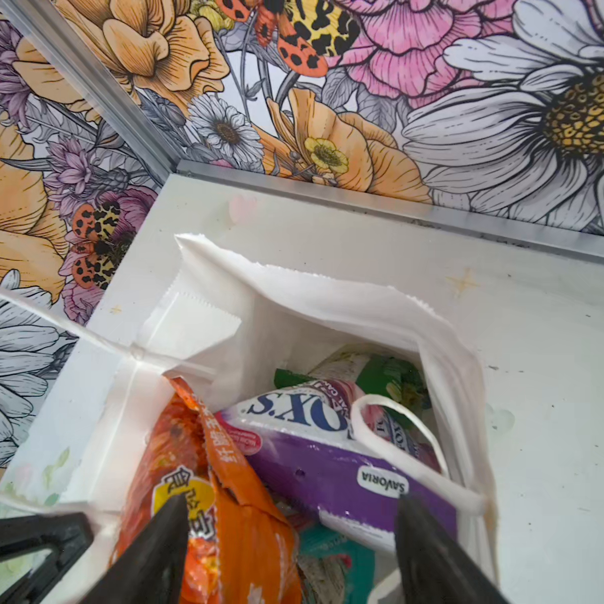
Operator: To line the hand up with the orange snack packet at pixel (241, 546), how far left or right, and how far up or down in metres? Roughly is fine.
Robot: left 0.02, then down 0.04
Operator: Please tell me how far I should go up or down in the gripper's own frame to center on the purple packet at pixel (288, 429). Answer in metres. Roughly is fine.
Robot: down 0.03
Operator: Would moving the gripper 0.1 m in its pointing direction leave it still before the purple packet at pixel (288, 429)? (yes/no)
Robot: no
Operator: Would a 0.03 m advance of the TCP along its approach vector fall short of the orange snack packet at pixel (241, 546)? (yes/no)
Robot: no
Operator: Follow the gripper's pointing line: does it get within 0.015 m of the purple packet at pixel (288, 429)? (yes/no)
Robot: no
